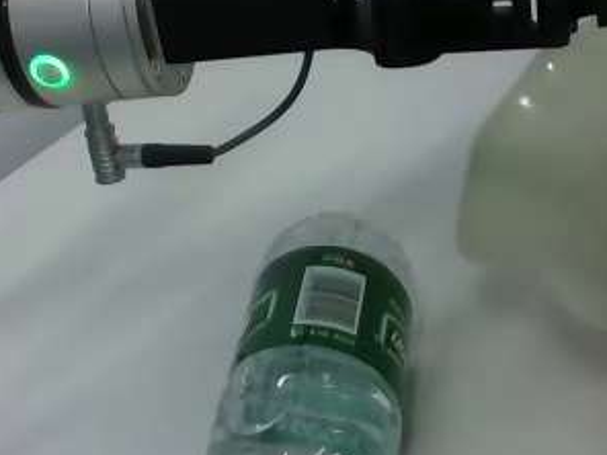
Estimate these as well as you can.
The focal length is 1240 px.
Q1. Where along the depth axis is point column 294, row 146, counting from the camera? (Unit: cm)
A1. 65.7cm.

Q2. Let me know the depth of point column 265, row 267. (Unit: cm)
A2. About 44.5cm from the camera.

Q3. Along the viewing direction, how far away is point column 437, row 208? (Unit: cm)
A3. The depth is 54.0cm.

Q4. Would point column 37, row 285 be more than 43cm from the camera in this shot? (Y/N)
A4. Y

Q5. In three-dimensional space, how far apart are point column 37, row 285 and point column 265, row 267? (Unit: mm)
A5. Roughly 257mm.

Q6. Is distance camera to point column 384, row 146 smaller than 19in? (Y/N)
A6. N

